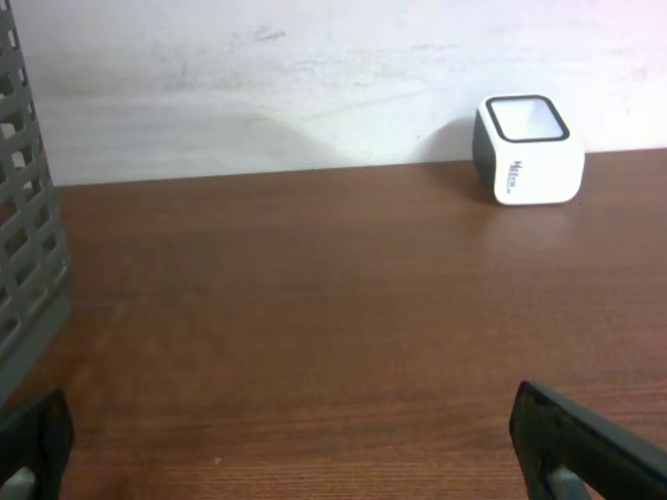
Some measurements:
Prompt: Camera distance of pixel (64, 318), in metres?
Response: The camera is 0.361 metres from pixel (64, 318).

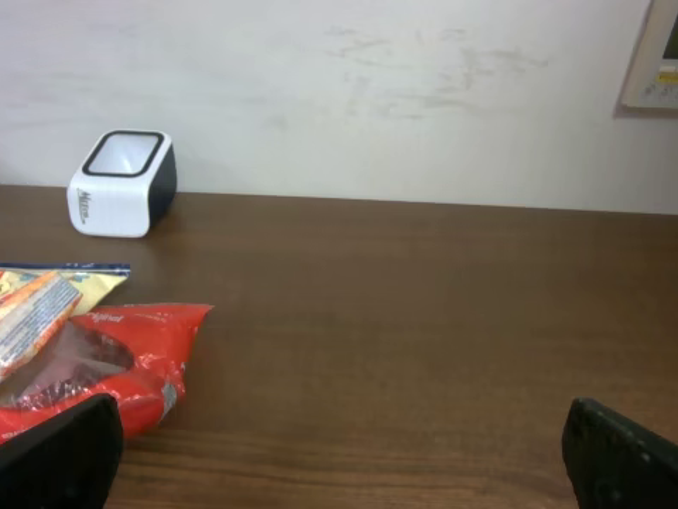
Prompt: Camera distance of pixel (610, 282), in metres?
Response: The camera is 0.470 metres from pixel (610, 282).

